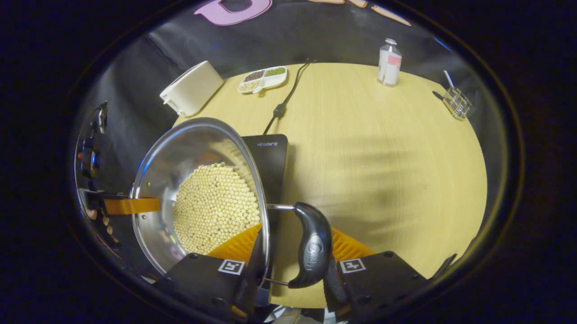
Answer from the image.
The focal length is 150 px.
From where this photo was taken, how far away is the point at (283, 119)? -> 29.4 centimeters from the camera.
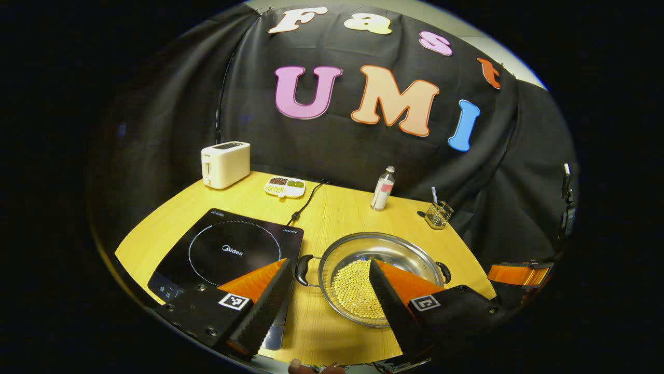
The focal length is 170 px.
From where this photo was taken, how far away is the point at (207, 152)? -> 44.5 centimeters from the camera.
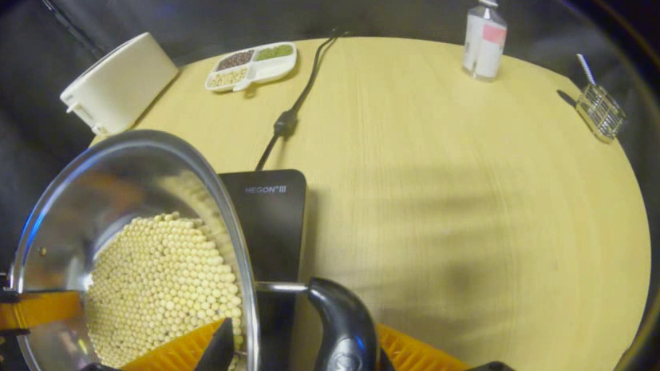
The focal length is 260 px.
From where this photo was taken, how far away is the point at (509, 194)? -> 22.5 centimeters from the camera.
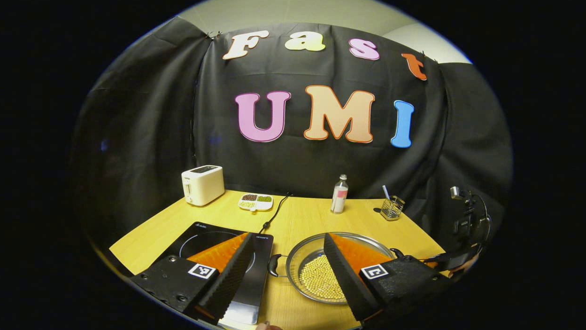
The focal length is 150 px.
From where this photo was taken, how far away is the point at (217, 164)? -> 84.3 centimeters from the camera.
